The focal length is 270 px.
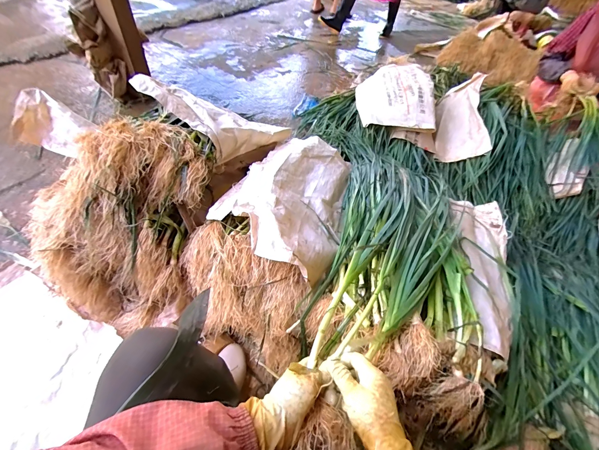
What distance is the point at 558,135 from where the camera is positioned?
4.214 ft

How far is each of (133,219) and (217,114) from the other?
1.279 feet

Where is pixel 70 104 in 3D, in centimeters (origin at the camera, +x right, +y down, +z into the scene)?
(-104.9, -55.1, 124.0)

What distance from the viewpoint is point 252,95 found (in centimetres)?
169.8

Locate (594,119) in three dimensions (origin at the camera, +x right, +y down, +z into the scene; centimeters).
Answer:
(140.0, -49.9, 127.8)

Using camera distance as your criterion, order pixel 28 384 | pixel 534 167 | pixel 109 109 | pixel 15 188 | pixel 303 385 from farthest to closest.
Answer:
pixel 109 109 → pixel 534 167 → pixel 15 188 → pixel 28 384 → pixel 303 385

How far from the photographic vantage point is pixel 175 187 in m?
0.674

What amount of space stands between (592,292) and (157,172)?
1.378 meters

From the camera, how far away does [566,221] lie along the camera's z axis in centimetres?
108.9

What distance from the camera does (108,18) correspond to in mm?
1261

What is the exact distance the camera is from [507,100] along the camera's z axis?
4.193ft

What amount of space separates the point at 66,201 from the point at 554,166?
5.742 ft

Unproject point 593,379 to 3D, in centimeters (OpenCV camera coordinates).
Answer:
(75.3, 39.6, 69.0)

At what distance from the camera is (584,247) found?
1055mm

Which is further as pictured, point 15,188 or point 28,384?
point 15,188

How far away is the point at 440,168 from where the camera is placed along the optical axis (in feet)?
3.896

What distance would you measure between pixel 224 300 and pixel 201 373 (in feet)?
1.037

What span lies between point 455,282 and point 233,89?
170.0 centimetres

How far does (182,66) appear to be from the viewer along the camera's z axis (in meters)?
1.886

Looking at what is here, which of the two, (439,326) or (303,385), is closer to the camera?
(303,385)

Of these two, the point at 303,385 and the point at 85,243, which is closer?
the point at 303,385

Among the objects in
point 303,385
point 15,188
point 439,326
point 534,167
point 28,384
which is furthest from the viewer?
point 534,167

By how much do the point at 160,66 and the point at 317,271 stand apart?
1957 mm
